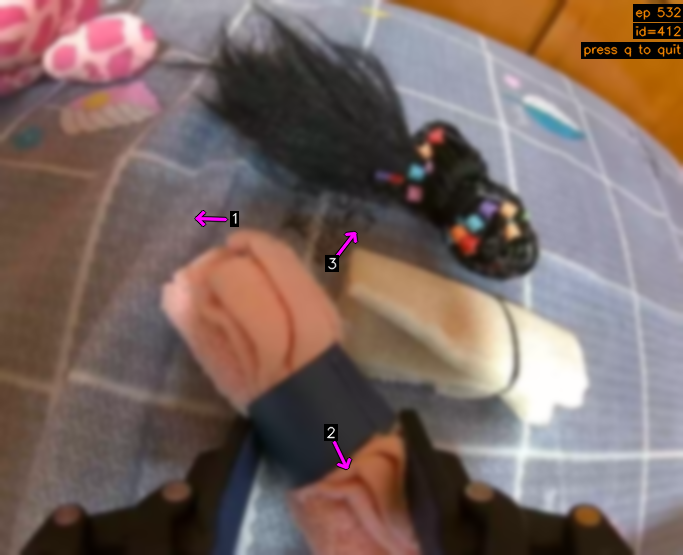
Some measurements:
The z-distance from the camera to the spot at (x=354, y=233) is 166 millimetres.
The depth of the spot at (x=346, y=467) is 89 millimetres.
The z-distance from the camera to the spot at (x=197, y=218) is 151 millimetres.
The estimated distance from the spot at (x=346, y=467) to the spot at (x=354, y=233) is 104 millimetres.
